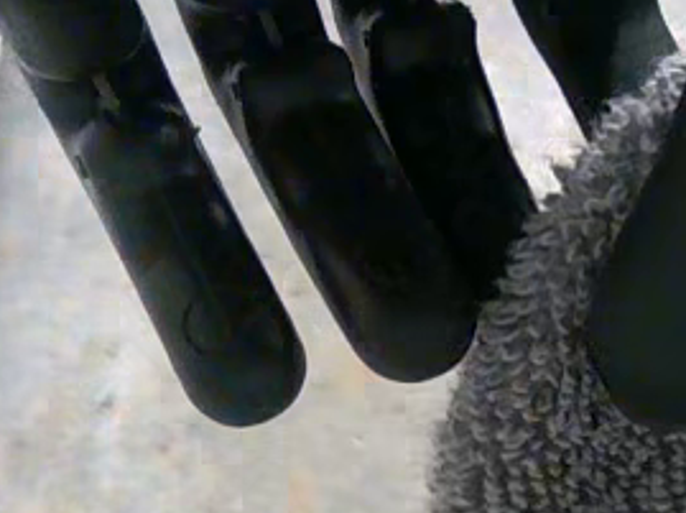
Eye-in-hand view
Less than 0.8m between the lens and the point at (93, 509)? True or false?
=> True
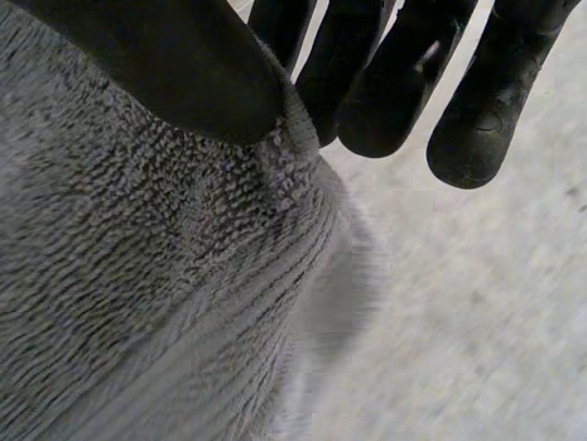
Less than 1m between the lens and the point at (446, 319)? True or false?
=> True
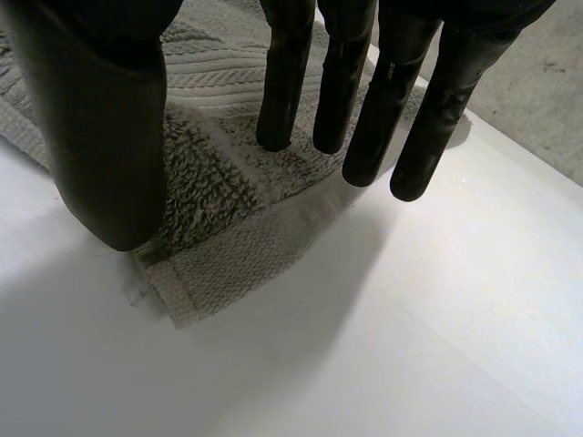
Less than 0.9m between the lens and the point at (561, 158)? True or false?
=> True
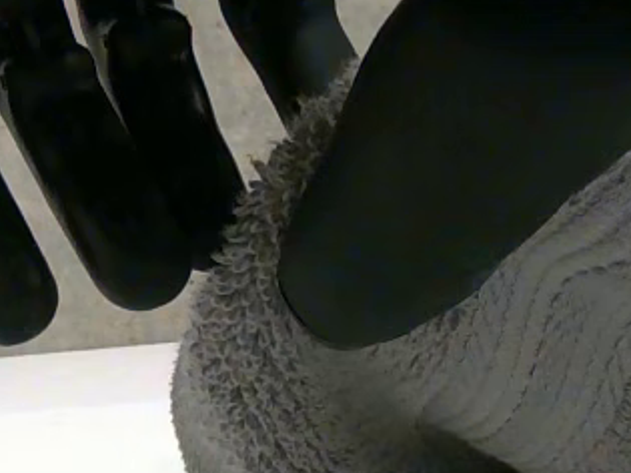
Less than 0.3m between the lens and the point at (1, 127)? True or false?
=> False
